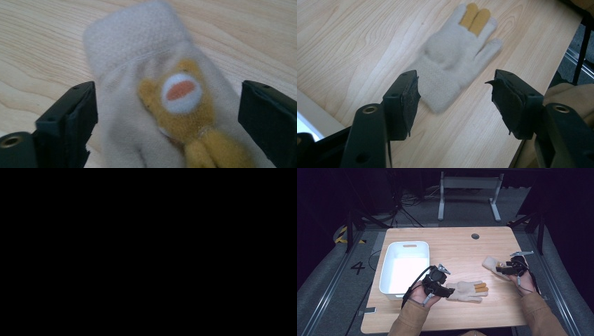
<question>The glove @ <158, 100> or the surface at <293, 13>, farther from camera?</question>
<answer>surface at <293, 13></answer>
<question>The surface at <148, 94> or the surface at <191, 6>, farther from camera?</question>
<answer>surface at <191, 6></answer>
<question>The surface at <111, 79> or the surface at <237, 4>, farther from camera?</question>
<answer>surface at <237, 4></answer>
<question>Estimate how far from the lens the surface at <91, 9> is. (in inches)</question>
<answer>7.0</answer>
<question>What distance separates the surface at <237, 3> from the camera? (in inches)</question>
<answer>6.4</answer>
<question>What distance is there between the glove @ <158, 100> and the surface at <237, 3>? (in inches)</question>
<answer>4.7</answer>
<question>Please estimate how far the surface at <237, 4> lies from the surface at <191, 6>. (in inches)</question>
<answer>1.5</answer>
